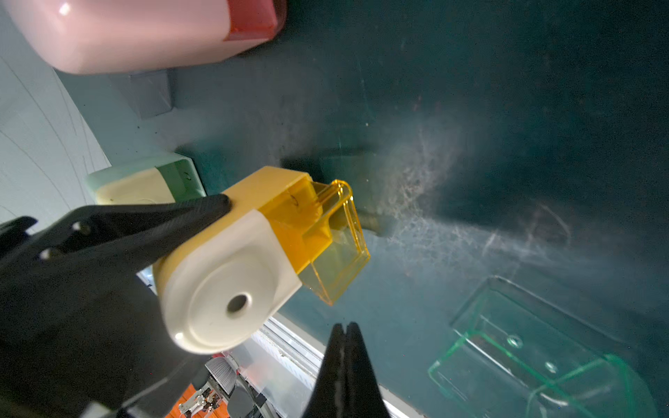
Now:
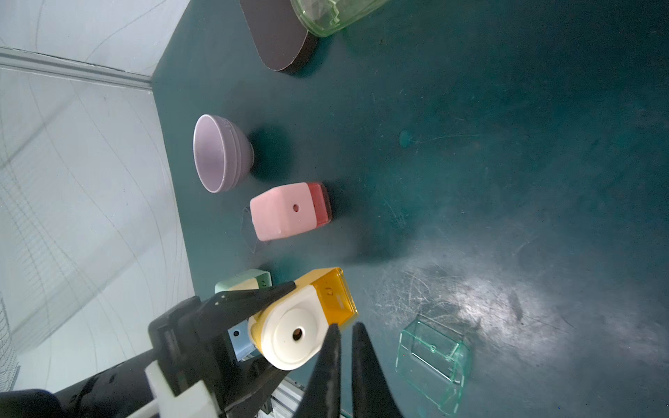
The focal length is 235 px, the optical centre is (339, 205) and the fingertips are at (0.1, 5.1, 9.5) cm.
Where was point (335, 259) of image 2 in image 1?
[300, 139]
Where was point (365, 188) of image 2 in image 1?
out of view
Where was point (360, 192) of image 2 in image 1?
out of view
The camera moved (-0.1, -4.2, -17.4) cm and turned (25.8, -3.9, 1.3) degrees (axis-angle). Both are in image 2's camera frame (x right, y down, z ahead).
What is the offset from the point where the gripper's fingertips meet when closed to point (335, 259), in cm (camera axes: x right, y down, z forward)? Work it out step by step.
Match in image 1: (300, 139)
Lens distortion: small, but non-square pixels can throw off triangulation
Depth ≈ 31.5 cm
Right of the camera ≈ -0.5 cm
Down from the camera ≈ 6.8 cm
Offset = (right, down, depth) - fingertips = (-0.5, 6.8, 31.5) - (0.1, 5.1, 9.5) = (-0.6, 1.7, 22.0) cm
Would the fingertips close on that exact spot? no
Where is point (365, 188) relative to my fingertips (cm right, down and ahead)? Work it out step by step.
Match in image 1: out of view, so can't triangulate
Depth ≈ 27.1 cm
Right of the camera ≈ 3.0 cm
Down from the camera ≈ -1.8 cm
Offset = (right, down, depth) - fingertips = (3.0, -1.8, 27.1) - (0.1, 5.1, 9.5) = (2.9, -6.9, 17.6) cm
Would the fingertips close on that exact spot? no
